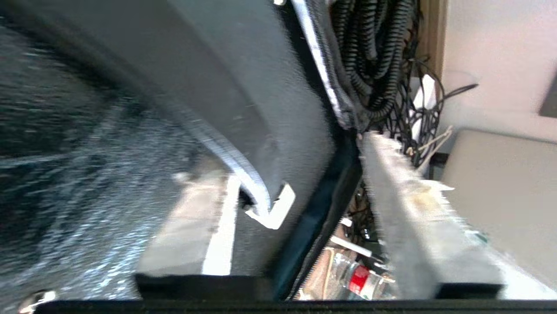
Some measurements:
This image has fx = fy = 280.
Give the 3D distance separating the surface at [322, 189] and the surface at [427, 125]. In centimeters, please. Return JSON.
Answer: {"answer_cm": 43.6}
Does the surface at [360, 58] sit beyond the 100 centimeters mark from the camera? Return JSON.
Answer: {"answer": false}
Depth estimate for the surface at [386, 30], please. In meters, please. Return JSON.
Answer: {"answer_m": 0.437}
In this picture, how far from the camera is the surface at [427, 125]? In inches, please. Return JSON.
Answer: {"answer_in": 30.0}
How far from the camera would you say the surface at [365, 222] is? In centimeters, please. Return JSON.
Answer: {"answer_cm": 68.9}
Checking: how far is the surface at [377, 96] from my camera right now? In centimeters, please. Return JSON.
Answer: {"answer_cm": 51.6}
